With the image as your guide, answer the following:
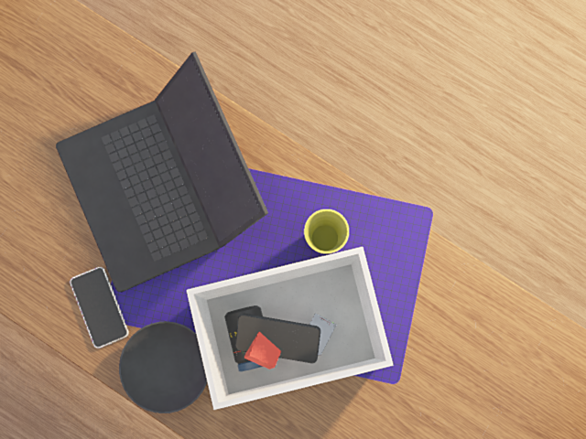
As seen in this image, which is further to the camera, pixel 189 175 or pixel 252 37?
pixel 252 37

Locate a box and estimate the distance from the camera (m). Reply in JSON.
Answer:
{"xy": [263, 352], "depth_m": 1.587}

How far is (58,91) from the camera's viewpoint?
1760 mm

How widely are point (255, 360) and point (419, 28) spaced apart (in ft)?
4.124

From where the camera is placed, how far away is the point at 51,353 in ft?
7.802

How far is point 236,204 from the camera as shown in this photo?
1.609m

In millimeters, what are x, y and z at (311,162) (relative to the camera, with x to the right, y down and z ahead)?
(36, -110, 1738)

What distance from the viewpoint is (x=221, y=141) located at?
5.219 feet

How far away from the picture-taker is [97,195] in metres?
1.720

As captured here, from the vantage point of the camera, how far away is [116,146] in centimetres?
173.1

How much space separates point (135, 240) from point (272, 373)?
0.362m

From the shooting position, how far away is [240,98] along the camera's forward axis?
2.467 meters

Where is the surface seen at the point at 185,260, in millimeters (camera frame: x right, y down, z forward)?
(-203, 77, 1702)

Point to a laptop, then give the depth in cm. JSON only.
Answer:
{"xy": [162, 181], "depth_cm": 172.2}

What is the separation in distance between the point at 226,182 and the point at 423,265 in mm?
409

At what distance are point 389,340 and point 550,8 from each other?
1261 millimetres

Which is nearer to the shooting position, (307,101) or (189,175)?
(189,175)

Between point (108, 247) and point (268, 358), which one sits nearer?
point (268, 358)

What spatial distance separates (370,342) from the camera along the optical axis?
5.538 ft
